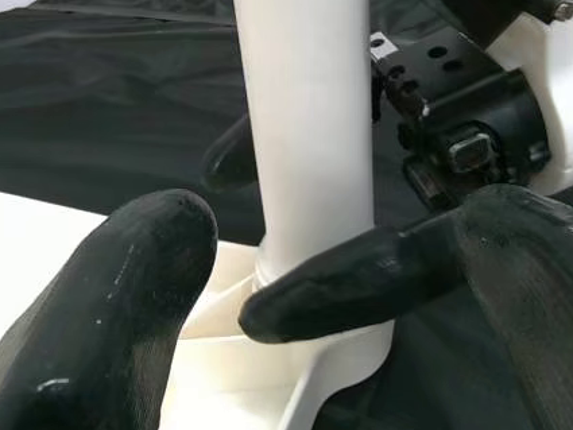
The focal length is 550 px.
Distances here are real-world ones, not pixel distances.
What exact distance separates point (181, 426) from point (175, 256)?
0.135 metres

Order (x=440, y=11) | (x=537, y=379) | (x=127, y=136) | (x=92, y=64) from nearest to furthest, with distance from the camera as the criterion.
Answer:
(x=537, y=379) < (x=440, y=11) < (x=127, y=136) < (x=92, y=64)

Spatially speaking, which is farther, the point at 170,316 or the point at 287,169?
the point at 287,169

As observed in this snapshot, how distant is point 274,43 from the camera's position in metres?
0.133

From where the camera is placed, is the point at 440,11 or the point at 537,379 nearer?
the point at 537,379

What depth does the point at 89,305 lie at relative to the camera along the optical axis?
0.064 m

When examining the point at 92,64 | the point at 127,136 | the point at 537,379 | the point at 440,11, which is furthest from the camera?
the point at 92,64

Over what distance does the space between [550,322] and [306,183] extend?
0.292 ft

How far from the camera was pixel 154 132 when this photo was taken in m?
0.363

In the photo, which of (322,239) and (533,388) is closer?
(533,388)

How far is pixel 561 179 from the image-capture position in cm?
16.3

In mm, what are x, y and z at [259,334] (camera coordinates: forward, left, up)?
(149, 7, -32)

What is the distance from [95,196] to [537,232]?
0.273 m

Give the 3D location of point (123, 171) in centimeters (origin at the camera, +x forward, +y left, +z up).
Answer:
(32.9, 9.8, 2.6)

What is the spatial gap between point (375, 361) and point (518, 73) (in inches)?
4.30

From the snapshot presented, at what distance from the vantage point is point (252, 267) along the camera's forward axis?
232 mm

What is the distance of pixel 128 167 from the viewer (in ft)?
1.086

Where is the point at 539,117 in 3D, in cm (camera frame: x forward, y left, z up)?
(15.7, -7.4, 2.8)

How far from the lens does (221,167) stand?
0.647 feet

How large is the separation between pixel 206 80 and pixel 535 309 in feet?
1.216

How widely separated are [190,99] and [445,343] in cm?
26.0

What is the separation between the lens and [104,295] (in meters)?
0.065

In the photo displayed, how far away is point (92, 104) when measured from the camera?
40.3cm
